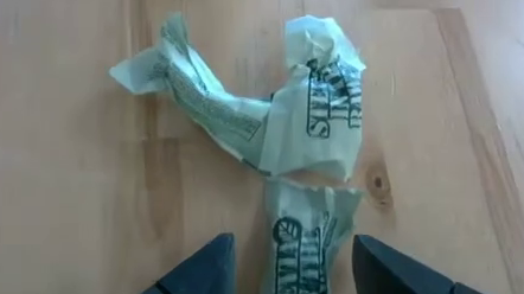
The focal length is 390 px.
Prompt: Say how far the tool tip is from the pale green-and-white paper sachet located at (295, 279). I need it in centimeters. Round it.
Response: approx. 1 centimeter

